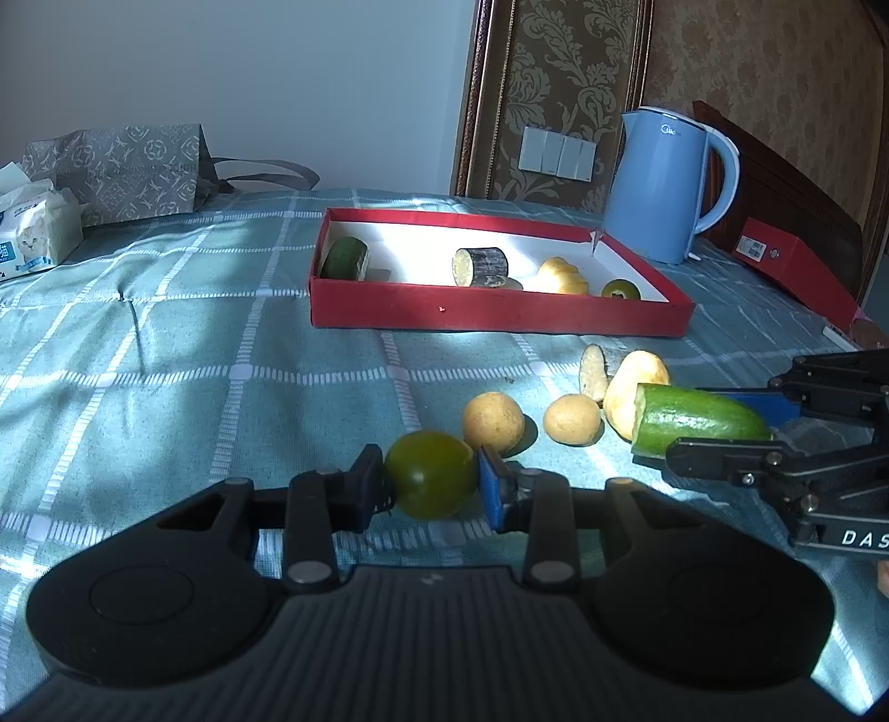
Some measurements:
- I want to know how far the bag located at 131,171 is from the camera. Answer in meters. Round it.
- 0.38 meters.
- How far are the small round fruit located at 492,417 and the green tomato located at 433,472 from each other, in meters? Round it.
- 0.05 meters.
- Depth to the green tomato located at 433,472, please. Answer in meters. Round it.
- 0.13 meters.
